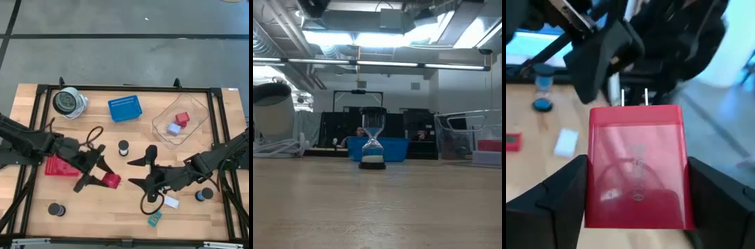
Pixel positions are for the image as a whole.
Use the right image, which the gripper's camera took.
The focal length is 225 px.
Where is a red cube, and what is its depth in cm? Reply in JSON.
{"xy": [637, 166], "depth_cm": 9.6}
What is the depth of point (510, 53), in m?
0.68
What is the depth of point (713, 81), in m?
3.19
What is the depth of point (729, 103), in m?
2.71
